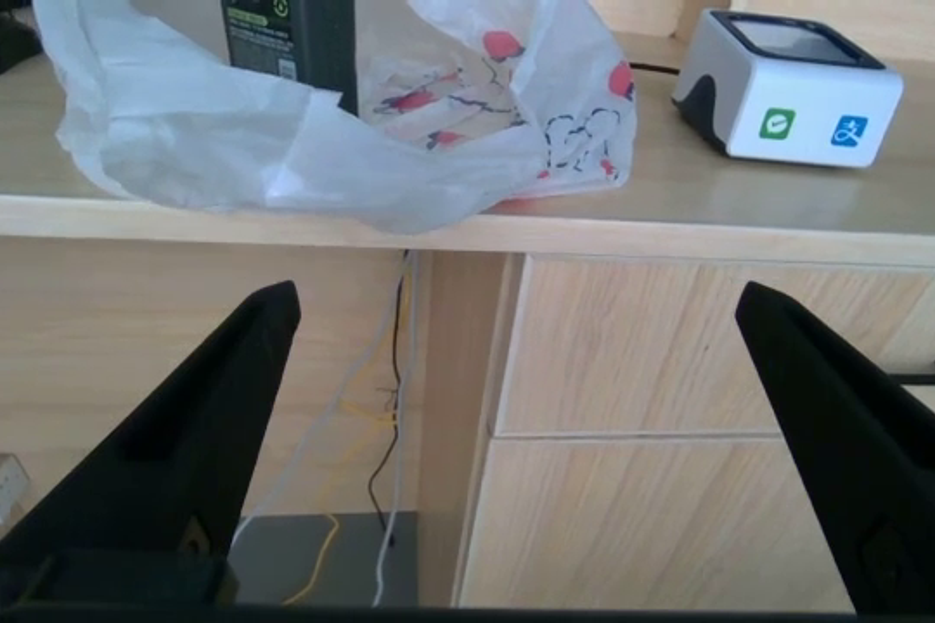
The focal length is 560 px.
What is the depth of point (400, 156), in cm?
16.5
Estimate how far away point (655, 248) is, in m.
0.272
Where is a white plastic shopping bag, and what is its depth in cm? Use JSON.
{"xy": [534, 135], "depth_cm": 23.5}
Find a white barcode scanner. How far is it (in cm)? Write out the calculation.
Pixel: (786, 96)
Endpoints: (679, 78), (898, 101)
Size in the image = √((898 - 679)² + (101 - 78)²) = 220 px
True size ≈ 13.3 cm
Depth = focal length × true size / size in the image = 560 × 13.3 / 220 = 33.9 cm
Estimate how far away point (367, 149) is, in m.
0.162
